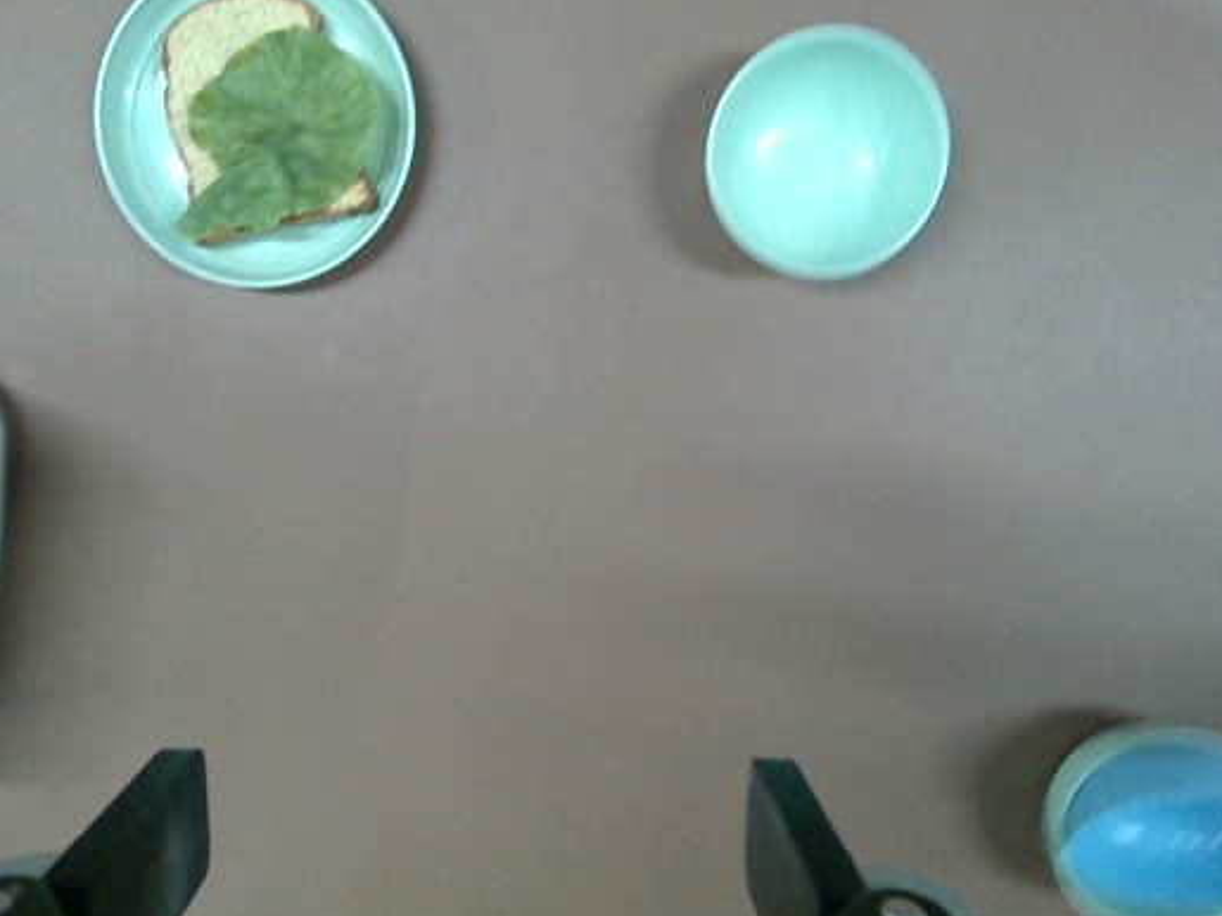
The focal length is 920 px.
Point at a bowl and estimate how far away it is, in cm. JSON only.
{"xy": [826, 160], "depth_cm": 56.1}
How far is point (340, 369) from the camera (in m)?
0.601
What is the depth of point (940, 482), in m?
0.593
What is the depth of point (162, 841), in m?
0.133
